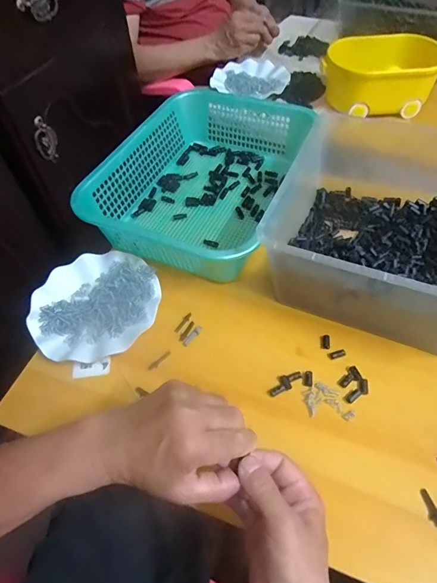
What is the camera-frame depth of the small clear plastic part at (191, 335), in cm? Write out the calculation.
Edges: (200, 326), (183, 345)
Actual span across the line of sight ≈ 3.5 cm
Apparent span = √((200 - 183)² + (345 - 326)²) = 25 px
Focal length ≈ 380 px
Distance from the camera = focal length · actual span / apparent span = 380 · 3.5 / 25 = 53.2 cm
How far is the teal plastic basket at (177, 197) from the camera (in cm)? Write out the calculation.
Edges: (224, 93), (148, 260)
Actual span across the line of sight ≈ 31.5 cm
Apparent span = √((224 - 148)² + (260 - 93)²) = 183 px
Distance from the camera = focal length · actual span / apparent span = 380 · 31.5 / 183 = 65.4 cm
